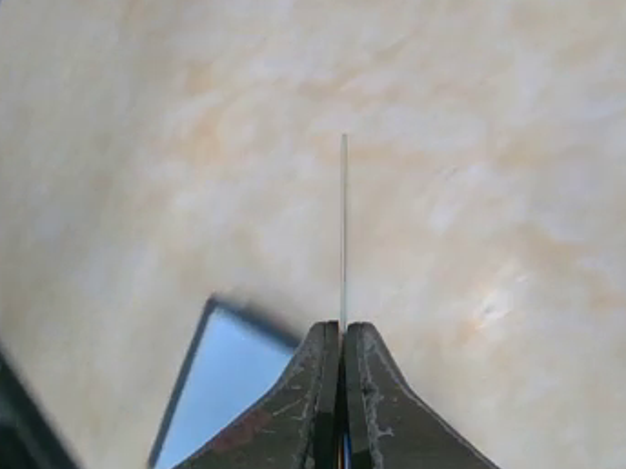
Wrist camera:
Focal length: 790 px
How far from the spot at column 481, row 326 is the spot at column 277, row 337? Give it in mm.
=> 107
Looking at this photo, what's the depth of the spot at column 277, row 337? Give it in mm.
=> 393
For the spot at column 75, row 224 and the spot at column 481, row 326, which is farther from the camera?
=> spot at column 75, row 224
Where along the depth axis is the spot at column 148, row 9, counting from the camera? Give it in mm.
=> 565
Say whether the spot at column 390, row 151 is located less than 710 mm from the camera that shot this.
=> Yes
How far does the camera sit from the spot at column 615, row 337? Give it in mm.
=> 296
